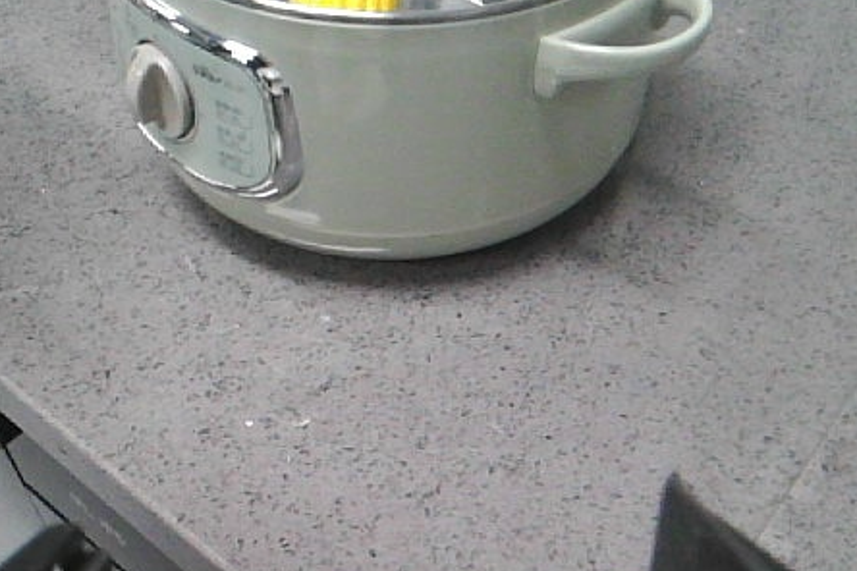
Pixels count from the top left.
Q1. Depth reading at the pot at [442, 124]? Roughly is fine.
A1. 357 mm.

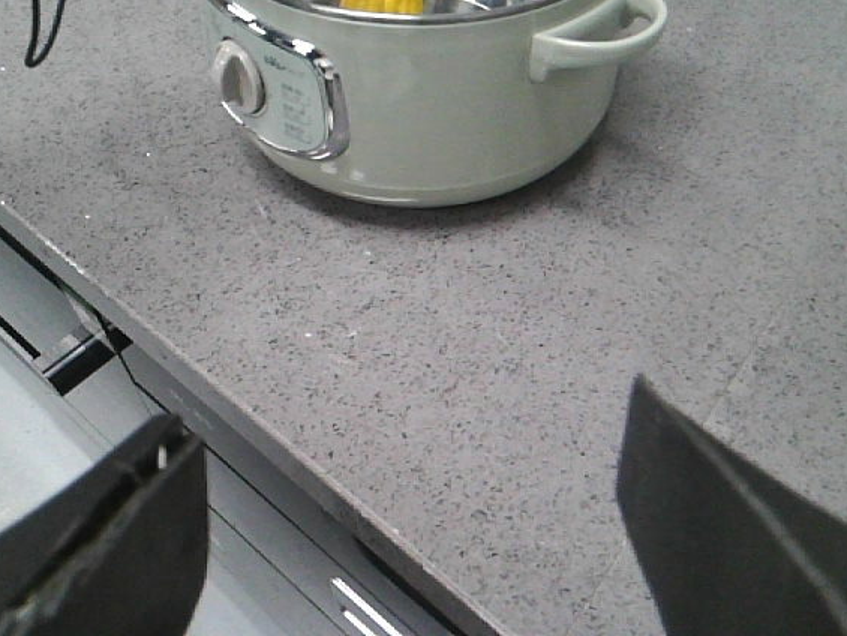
Q2. Depth reading at the pot at [453, 104]? Roughly is fine.
A2. 358 mm.

